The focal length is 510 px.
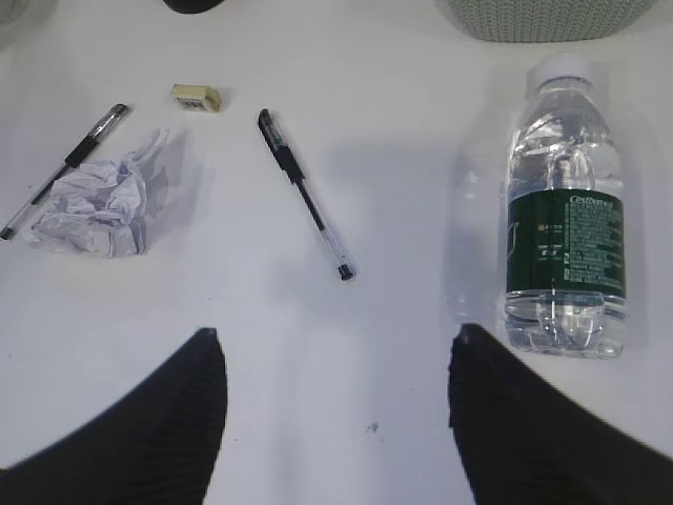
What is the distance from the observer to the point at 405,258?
0.35 metres

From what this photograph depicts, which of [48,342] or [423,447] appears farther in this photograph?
[48,342]

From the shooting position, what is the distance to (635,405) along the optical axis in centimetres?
28.9

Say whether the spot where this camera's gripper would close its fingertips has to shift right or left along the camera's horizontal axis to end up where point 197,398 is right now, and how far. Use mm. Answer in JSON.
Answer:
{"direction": "left", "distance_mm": 25}

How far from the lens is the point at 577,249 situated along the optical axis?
10.40 inches

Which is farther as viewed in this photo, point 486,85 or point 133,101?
point 133,101

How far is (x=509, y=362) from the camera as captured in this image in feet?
0.32

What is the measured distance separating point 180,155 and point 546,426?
390mm

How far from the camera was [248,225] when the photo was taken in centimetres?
38.7

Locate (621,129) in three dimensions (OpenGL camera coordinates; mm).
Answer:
(181, 66, -333)

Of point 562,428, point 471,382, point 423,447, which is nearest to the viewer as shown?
point 562,428

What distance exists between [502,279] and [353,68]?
0.638 feet

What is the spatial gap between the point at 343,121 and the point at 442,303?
0.508 ft

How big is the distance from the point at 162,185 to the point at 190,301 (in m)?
0.10

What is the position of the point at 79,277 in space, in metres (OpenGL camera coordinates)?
(-0.206, -0.035, -0.415)

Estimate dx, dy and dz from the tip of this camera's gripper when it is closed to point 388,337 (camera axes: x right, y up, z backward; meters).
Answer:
(0.034, -0.042, -0.215)

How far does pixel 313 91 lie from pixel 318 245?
0.412 ft

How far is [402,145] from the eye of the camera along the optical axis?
0.37 meters

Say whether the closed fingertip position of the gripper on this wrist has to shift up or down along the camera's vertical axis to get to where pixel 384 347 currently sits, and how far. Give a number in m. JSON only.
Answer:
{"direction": "down", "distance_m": 0.049}

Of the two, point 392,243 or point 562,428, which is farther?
point 392,243

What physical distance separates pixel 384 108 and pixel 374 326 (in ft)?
0.52

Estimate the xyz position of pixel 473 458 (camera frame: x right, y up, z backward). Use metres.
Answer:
(0.027, -0.044, -0.102)

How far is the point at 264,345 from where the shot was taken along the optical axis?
1.173 feet

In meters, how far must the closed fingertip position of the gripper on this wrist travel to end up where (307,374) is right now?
0.23

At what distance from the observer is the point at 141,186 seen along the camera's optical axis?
0.37 meters

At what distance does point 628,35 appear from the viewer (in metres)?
0.35

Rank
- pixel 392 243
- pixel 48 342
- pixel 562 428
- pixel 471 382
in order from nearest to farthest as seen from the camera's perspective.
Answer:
pixel 562 428 → pixel 471 382 → pixel 392 243 → pixel 48 342
